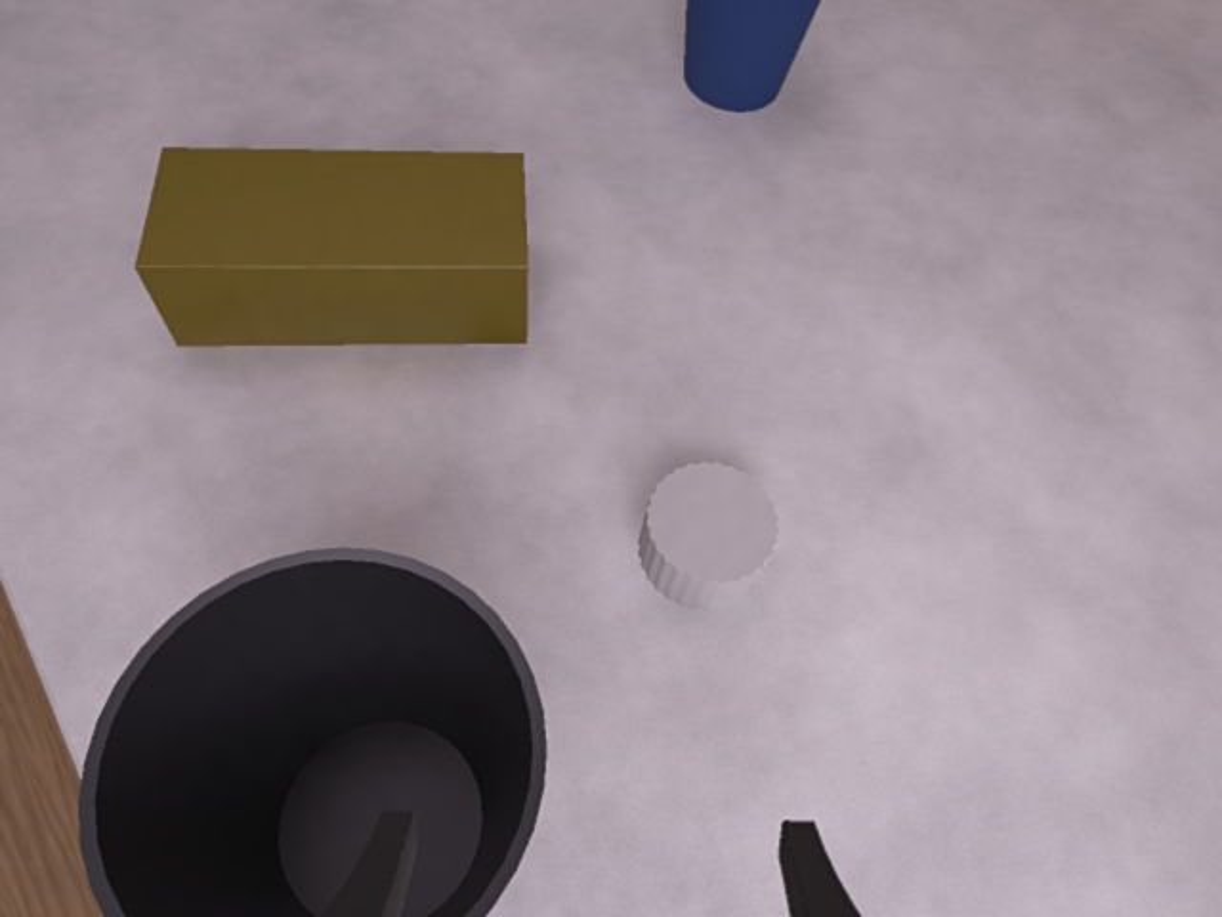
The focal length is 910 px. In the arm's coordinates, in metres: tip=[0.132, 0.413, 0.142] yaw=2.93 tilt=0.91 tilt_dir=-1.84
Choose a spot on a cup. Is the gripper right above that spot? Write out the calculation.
Cup: at (314, 744)
Where the gripper would land if it went straight down: (564, 891)
Error right in the image ≈ -0.077 m
Error up in the image ≈ 0.038 m
Image right, in the arm's axes = (cos(yaw), sin(yaw)) = (cos(2.93), sin(2.93)) = (-0.978, 0.210)
Image up, in the arm's axes = (-sin(yaw), cos(yaw)) = (-0.210, -0.978)
Move = error right · image right + error up · image up = -0.077 · (-0.978, 0.210) + 0.038 · (-0.210, -0.978) = (0.067, -0.053) m
Target = tip + move = (0.132, 0.413) + (0.067, -0.053) = (0.199, 0.360) m
Length of the move = √(0.067² + (-0.053)²) = 0.085 m
Lined up (within 0.02 m)? 0.085 ≥ 0.02, so no
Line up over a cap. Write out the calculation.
Cap: at (707, 535)
Where the gripper would land if it went straight down: (564, 891)
Error right in the image ≈ 0.041 m
Error up in the image ≈ 0.106 m
Image right, in the arm's axes = (cos(yaw), sin(yaw)) = (cos(2.93), sin(2.93)) = (-0.978, 0.210)
Image up, in the arm's axes = (-sin(yaw), cos(yaw)) = (-0.210, -0.978)
Move = error right · image right + error up · image up = 0.041 · (-0.978, 0.210) + 0.106 · (-0.210, -0.978) = (-0.062, -0.095) m
Target = tip + move = (0.132, 0.413) + (-0.062, -0.095) = (0.070, 0.318) m
Length of the move = √((-0.062)² + (-0.095)²) = 0.113 m
Lined up already (within 0.02 m)? 0.113 ≥ 0.02, so no
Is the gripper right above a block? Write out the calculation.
Block: at (337, 247)
Where the gripper would land if it went straight down: (564, 891)
Error right in the image ≈ -0.091 m
Error up in the image ≈ 0.199 m
Image right, in the arm's axes = (cos(yaw), sin(yaw)) = (cos(2.93), sin(2.93)) = (-0.978, 0.210)
Image up, in the arm's axes = (-sin(yaw), cos(yaw)) = (-0.210, -0.978)
Move = error right · image right + error up · image up = -0.091 · (-0.978, 0.210) + 0.199 · (-0.210, -0.978) = (0.047, -0.214) m
Target = tip + move = (0.132, 0.413) + (0.047, -0.214) = (0.179, 0.199) m
Length of the move = √(0.047² + (-0.214)²) = 0.219 m
Lined up (within 0.02 m)? 0.219 ≥ 0.02, so no
